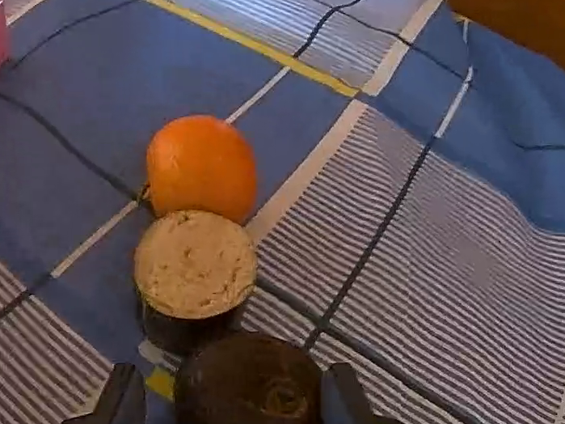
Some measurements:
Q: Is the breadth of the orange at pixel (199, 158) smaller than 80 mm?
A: yes
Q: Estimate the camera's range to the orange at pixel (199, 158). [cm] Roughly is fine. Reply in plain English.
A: The orange at pixel (199, 158) appears at a camera distance of 15 cm.
